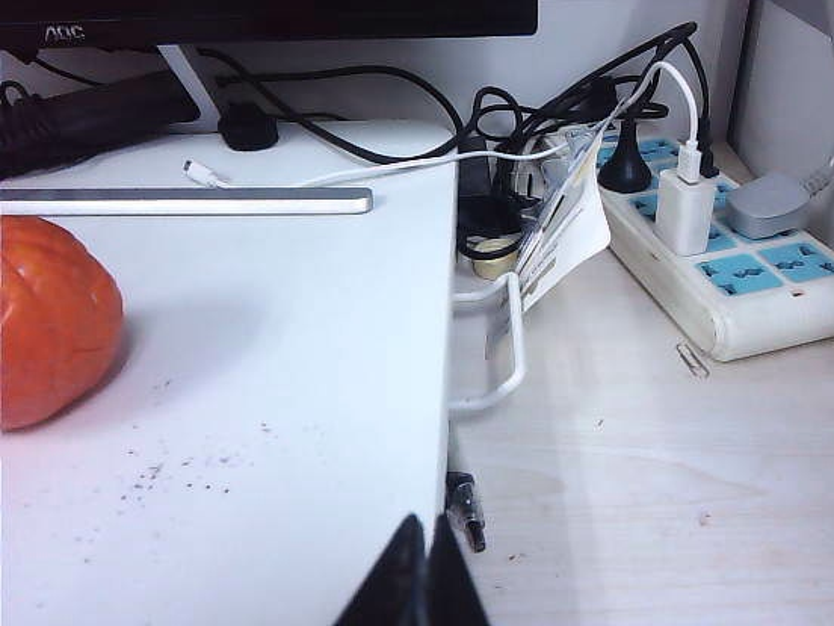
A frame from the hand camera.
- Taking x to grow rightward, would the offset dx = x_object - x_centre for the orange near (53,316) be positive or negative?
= negative
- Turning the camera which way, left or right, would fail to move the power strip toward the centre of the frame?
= left
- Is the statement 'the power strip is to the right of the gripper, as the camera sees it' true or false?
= true
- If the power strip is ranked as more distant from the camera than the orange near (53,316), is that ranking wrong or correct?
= correct
